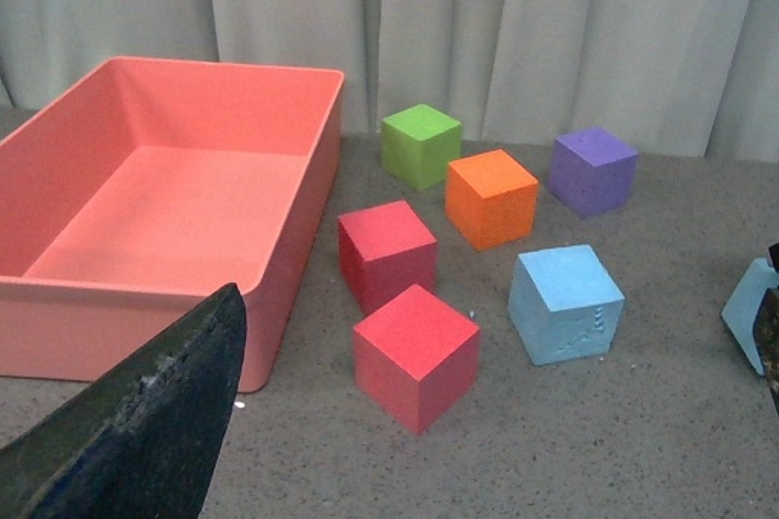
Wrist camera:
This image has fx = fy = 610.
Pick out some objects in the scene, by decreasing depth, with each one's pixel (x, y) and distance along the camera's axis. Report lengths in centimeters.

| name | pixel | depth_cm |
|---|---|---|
| green cube | [417, 142] | 59.9 |
| purple cube | [591, 170] | 57.5 |
| orange cube | [491, 197] | 52.6 |
| red cube | [384, 249] | 45.6 |
| red cube | [416, 356] | 37.4 |

